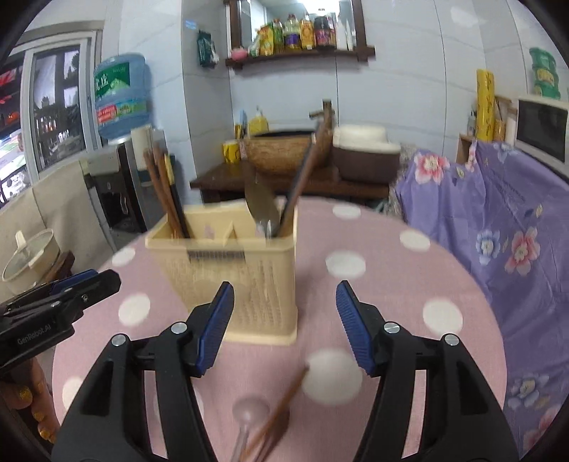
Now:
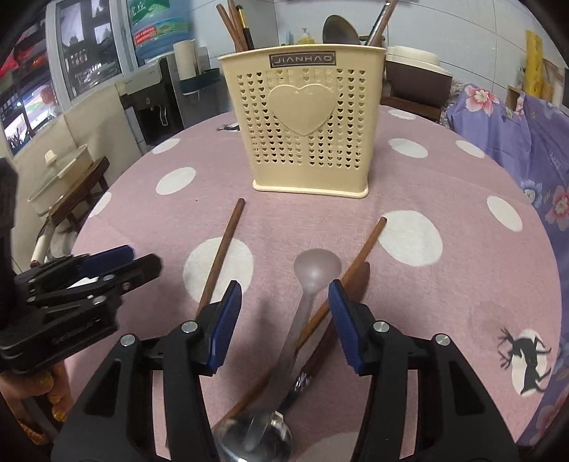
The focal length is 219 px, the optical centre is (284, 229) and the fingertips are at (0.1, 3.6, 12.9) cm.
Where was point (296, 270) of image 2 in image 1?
[234, 413]
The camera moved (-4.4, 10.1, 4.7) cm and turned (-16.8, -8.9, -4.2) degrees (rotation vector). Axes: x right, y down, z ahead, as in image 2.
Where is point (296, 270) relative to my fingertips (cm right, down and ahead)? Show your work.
Match in image 1: (234, 413)
Lens distortion: too large to triangulate
Depth ≈ 17.6 cm
Right of the camera = (x - centre x) × depth / focal length = (296 - 284) × 17.6 / 219 = 1.0 cm
Down from the camera = (y - centre y) × depth / focal length = (270 - 229) × 17.6 / 219 = 3.3 cm
From the fingertips = (right, down, depth) - fingertips = (1.0, 3.3, 17.6) - (0.1, 3.6, 12.9) = (0.9, -0.3, 4.7) cm
Between the fingers? no
